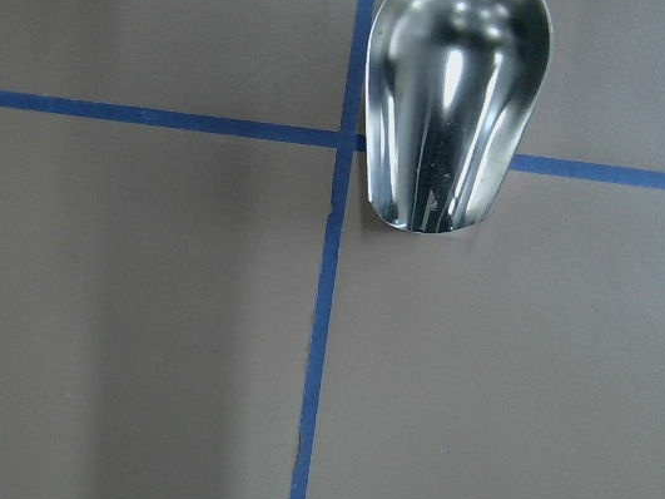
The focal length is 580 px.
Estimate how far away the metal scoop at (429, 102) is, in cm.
31.3
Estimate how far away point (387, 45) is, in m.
0.321
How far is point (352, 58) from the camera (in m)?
0.353
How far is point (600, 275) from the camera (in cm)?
35.2
